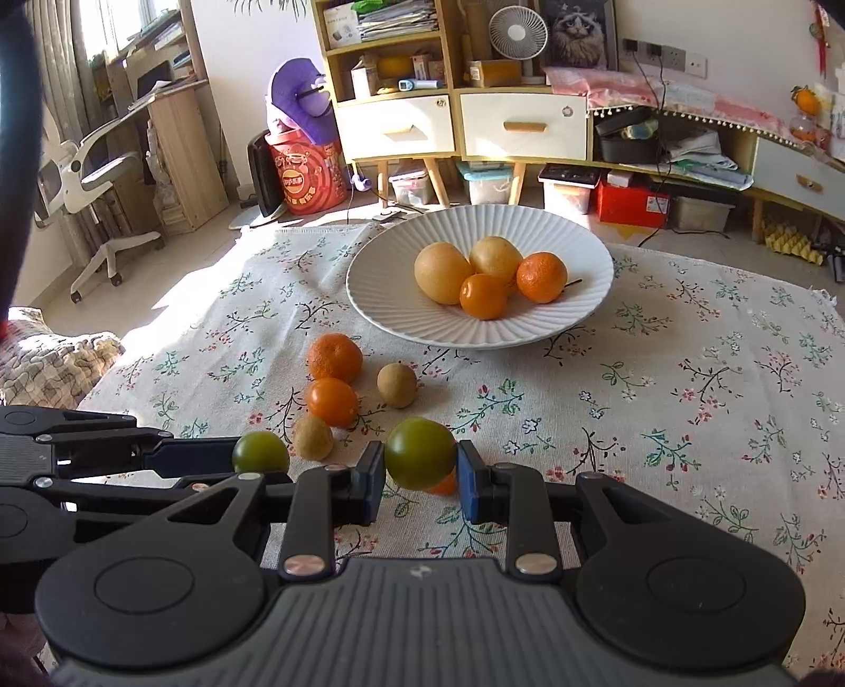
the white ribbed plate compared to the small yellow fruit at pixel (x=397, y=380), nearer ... small yellow fruit
